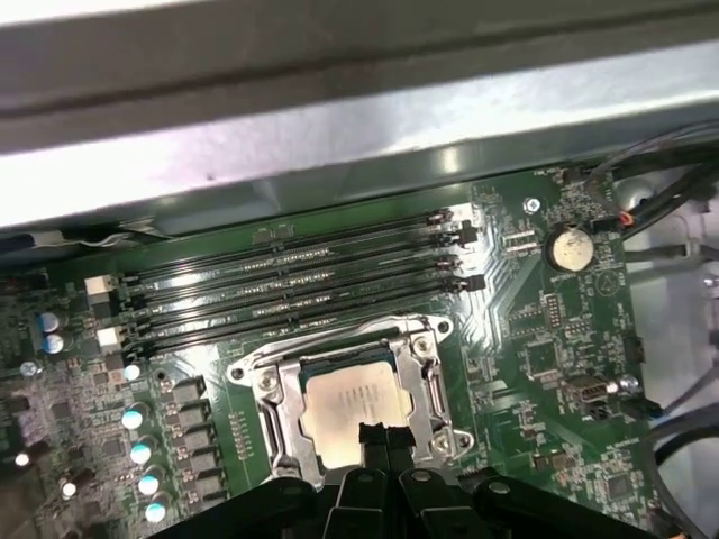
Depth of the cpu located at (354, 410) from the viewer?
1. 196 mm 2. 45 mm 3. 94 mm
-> 1. 196 mm
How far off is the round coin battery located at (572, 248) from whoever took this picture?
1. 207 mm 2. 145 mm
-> 1. 207 mm
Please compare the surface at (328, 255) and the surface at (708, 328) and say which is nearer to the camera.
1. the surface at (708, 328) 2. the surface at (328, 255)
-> 2. the surface at (328, 255)
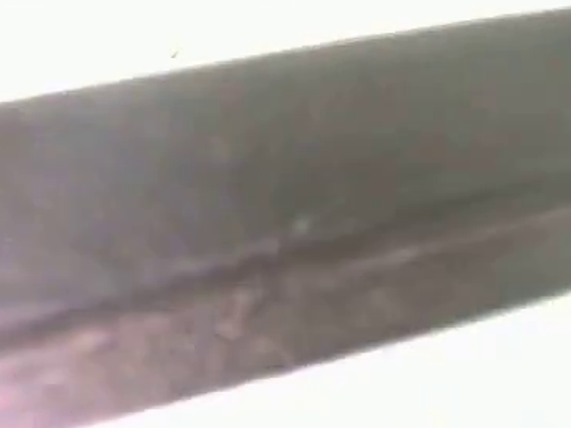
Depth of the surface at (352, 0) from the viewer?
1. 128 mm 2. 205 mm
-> 2. 205 mm
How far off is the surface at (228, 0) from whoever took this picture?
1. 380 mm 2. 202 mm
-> 2. 202 mm
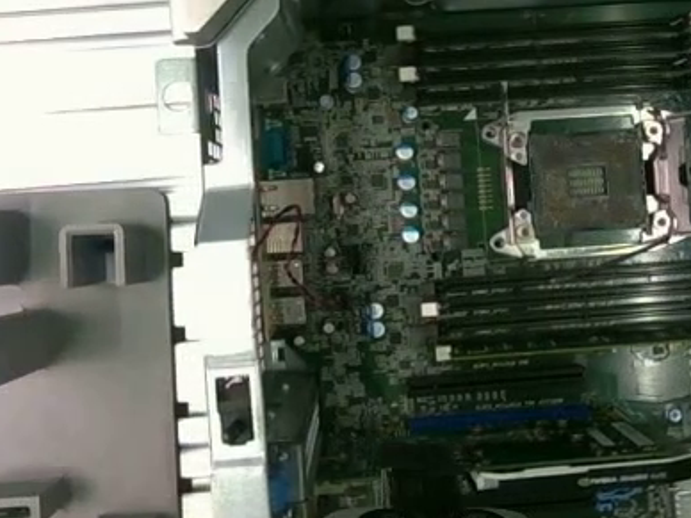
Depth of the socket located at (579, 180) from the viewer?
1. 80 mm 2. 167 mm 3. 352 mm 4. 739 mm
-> 3. 352 mm
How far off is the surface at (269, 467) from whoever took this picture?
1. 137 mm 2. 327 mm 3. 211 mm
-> 3. 211 mm
